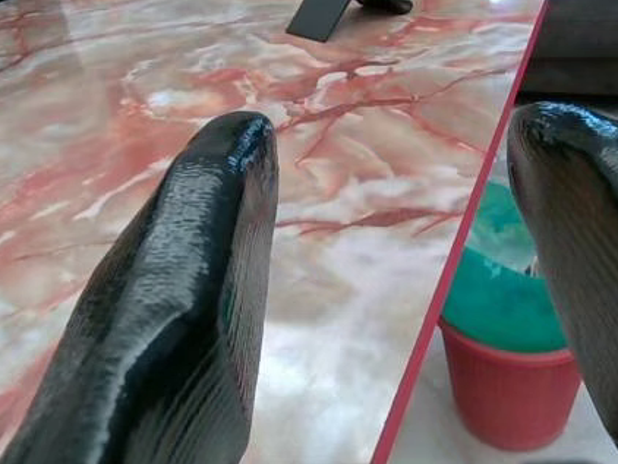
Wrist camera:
What's the distance between the red bin located at (514, 368) and the spot at (305, 157)? Roughly is fine. 560 millimetres.
Given the red bin located at (514, 368) and the spot at (177, 211), return the one farther from the camera. The red bin located at (514, 368).
How far do you reckon the spot at (177, 211) is from the spot at (497, 439)? Roughly is fine. 992 millimetres.
Can you estimate how far the spot at (380, 32) is from the spot at (467, 126)? Roughly is fine. 224 millimetres.
What's the camera's distance to the spot at (380, 32)? Roughly is fine. 561 millimetres.
I'd like to know how much farther the spot at (497, 439) is than the spot at (467, 126) from where the camera is. Roughly is fine. 572 millimetres.
The spot at (151, 110) is how far from the camera? Roughly is fine. 474 millimetres.
